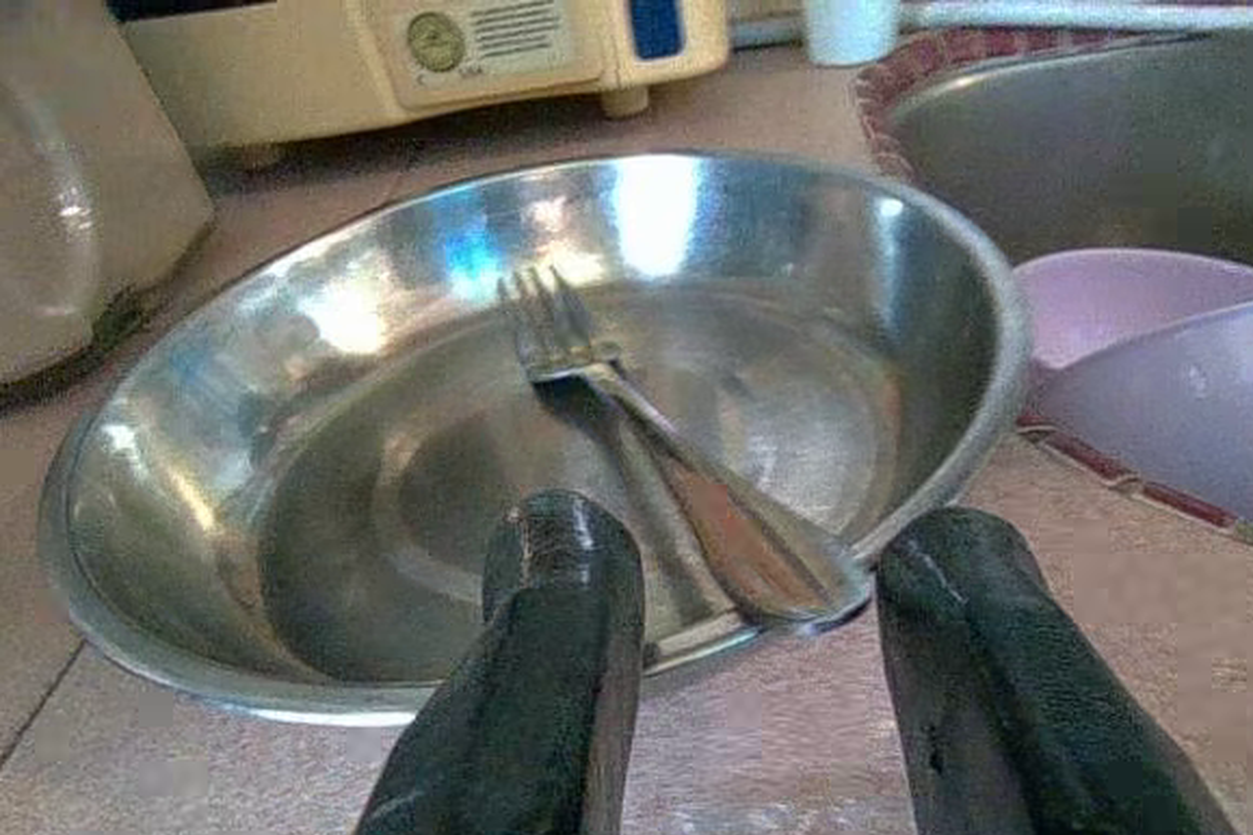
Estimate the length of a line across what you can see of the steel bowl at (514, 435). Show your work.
Real span ≈ 16.5 cm
Opposite edges: (42, 525), (1024, 338)
Apparent span = √((1024 - 42)² + (525 - 338)²) = 1000 px
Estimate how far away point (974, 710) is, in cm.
7.0
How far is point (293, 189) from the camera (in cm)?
33.0
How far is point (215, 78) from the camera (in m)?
0.310
